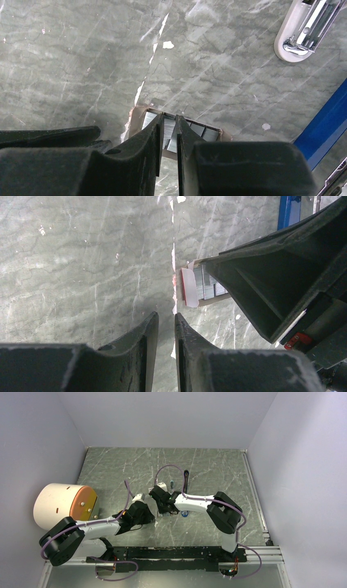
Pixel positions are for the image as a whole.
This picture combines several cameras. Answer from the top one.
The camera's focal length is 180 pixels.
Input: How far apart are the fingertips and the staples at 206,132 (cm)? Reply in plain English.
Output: The gap from the gripper tips to the staples at 206,132 is around 4 cm.
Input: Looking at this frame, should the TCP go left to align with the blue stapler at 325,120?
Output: No.
